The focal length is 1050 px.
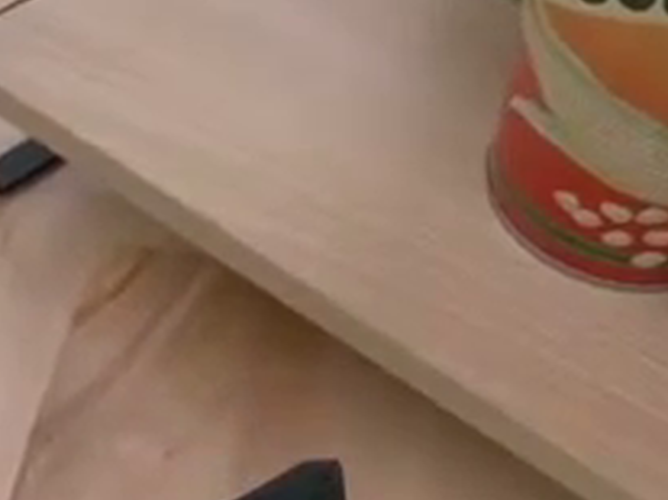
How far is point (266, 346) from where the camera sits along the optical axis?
275 millimetres

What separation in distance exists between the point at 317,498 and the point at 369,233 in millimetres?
152

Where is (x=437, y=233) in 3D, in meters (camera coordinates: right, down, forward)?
(0.025, -0.004, 0.246)

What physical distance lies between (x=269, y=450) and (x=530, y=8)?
11.9 cm

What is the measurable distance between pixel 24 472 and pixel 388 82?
0.128m

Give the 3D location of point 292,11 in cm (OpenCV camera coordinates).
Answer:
(-0.9, -6.4, 29.5)

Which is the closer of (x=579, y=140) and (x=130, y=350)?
(x=579, y=140)

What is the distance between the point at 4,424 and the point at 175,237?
0.067 meters

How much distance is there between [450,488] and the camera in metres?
0.249

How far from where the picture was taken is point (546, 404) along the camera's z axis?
216 mm

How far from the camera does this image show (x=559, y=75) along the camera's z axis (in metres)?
0.210

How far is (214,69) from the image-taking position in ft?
0.912

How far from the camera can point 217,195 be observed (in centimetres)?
25.1

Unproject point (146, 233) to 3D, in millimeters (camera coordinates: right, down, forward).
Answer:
(-48, -4, 298)

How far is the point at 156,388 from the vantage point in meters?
0.266

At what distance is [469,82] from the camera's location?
282 mm

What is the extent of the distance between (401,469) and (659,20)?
4.89 inches

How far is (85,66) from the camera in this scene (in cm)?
27.5

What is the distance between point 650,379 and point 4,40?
0.175 metres
